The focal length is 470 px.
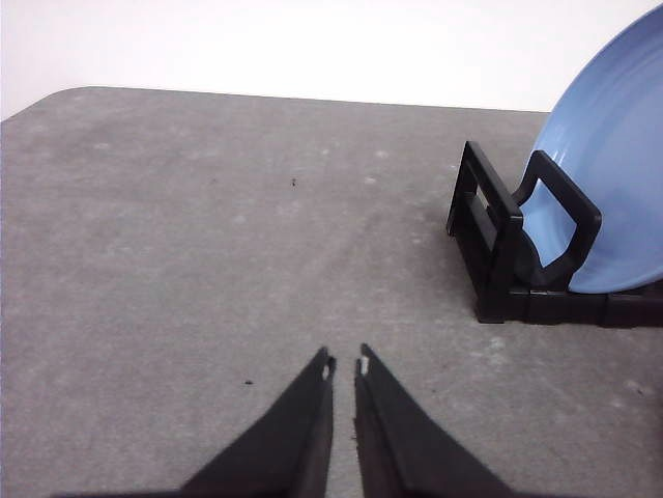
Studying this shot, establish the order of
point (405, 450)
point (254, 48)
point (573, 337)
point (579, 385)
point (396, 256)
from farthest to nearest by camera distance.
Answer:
point (254, 48) → point (396, 256) → point (573, 337) → point (579, 385) → point (405, 450)

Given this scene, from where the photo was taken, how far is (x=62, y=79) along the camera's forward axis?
684 millimetres

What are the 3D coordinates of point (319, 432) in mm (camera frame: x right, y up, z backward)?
(-5, -35, -90)

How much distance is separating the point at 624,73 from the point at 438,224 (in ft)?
0.582

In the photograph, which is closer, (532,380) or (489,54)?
(532,380)

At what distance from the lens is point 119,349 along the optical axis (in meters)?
0.271

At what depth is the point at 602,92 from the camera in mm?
366

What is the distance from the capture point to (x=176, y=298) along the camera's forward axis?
1.018ft

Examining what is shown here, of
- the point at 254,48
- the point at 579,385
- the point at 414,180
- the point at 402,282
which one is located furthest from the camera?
the point at 254,48

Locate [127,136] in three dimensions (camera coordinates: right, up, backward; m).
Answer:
(-0.246, 0.127, -0.536)

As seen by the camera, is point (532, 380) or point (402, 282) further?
point (402, 282)

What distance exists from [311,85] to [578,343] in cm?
52.9

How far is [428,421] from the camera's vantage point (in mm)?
88

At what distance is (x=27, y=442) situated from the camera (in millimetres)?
219

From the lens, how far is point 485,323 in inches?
12.16

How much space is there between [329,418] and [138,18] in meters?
0.697

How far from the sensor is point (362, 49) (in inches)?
26.05

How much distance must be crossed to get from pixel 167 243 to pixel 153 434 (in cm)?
17.1

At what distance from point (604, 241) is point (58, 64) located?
728mm

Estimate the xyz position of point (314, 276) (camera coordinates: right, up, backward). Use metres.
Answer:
(-0.022, -0.020, -0.339)

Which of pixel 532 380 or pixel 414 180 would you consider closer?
pixel 532 380

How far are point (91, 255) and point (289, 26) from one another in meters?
0.445

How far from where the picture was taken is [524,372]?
0.275 m
